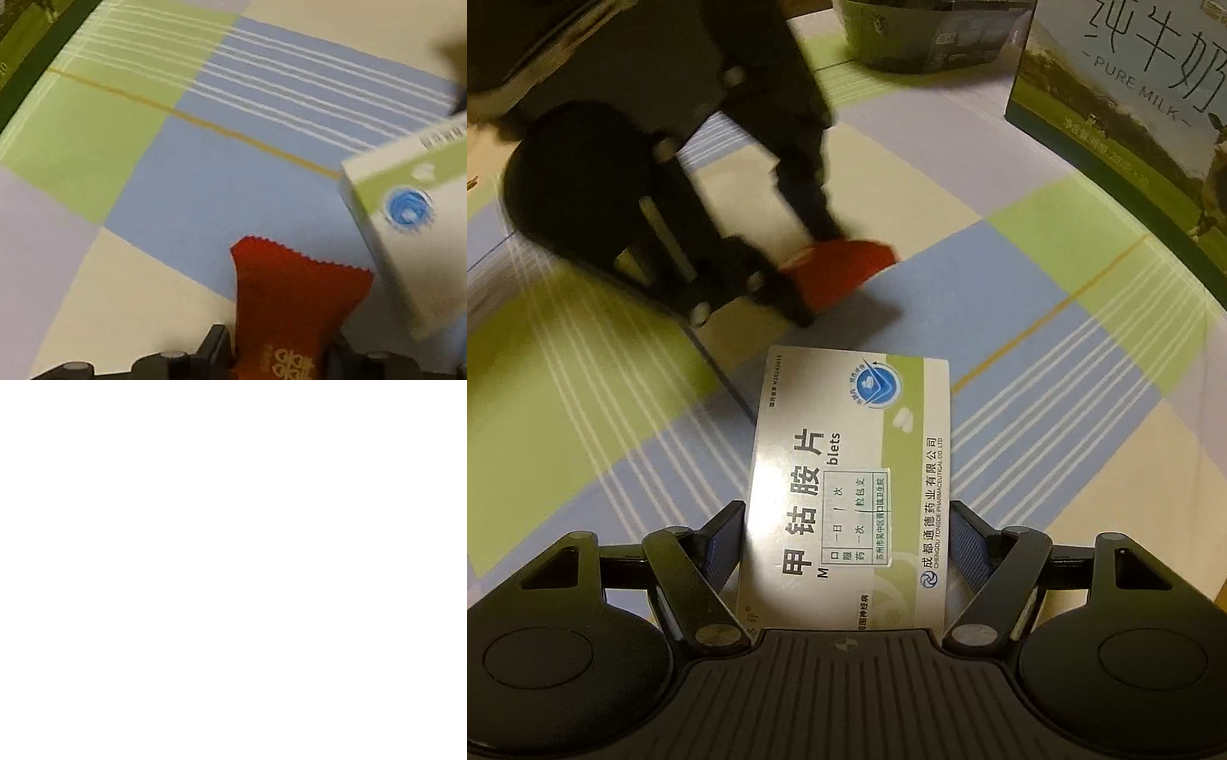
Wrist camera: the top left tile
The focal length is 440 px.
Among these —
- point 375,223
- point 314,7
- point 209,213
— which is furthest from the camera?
point 314,7

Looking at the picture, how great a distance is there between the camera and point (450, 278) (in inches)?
5.60

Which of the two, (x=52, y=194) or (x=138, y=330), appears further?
(x=52, y=194)

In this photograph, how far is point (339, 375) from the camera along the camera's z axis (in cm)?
10.2

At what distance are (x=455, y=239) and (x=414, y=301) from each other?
0.028 m

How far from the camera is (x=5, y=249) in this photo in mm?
220

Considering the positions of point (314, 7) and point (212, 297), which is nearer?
point (212, 297)

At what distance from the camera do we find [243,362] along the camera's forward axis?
134 millimetres

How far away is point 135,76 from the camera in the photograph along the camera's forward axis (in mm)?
250

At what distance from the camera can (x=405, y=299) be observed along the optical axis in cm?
14.7

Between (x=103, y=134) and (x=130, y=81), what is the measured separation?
0.118 ft

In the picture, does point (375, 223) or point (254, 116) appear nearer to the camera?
point (375, 223)

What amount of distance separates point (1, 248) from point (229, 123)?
0.462ft

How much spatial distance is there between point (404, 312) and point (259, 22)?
7.01 inches

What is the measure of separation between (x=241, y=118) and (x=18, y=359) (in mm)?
163

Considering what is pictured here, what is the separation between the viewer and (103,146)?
23.3 centimetres

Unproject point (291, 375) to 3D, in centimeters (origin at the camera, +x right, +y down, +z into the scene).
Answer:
(1.7, 5.7, 12.8)

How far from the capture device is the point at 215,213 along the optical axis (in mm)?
199

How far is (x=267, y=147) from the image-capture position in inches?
8.20

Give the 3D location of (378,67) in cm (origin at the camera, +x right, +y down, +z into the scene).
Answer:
(7.3, -6.4, 21.5)

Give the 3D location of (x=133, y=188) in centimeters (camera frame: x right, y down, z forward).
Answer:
(-5.0, -0.2, 21.6)

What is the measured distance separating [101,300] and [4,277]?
0.066 metres

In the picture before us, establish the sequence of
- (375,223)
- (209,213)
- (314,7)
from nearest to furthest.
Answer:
(375,223), (209,213), (314,7)
